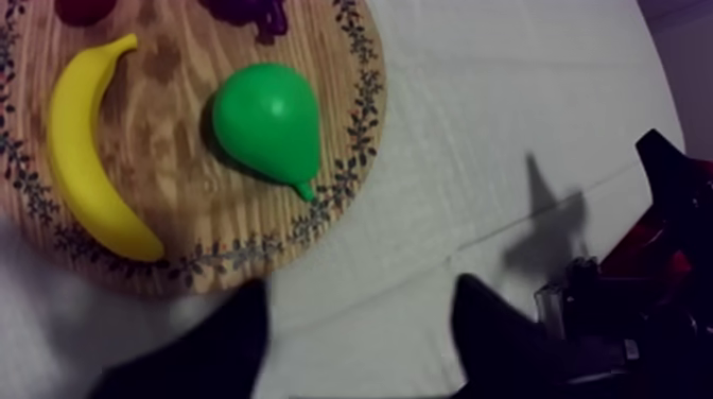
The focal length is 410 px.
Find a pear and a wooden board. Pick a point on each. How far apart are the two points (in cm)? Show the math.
Pear: pixel (267, 120), depth ≈ 24.0 cm
Wooden board: pixel (175, 185), depth ≈ 26.3 cm
Offset across the image ≈ 8.0 cm
Depth offset = 26.3 − 24.0 = 2.3 cm
Total distance = √(offset across the image² + depth offset²) = √(8.0² + 2.3²) = 8.3 cm
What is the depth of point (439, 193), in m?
0.372
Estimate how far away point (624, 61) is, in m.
0.635
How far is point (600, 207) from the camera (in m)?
0.510
